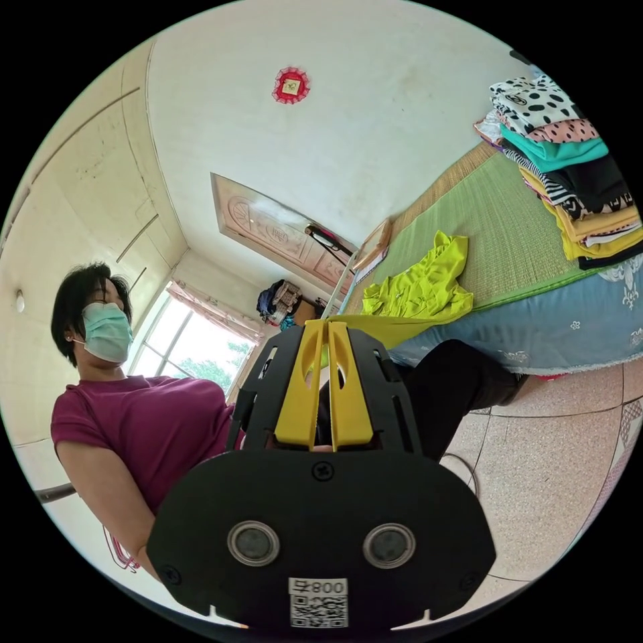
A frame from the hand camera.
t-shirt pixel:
422,288
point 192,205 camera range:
2.1 meters
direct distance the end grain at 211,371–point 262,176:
no end grain visible
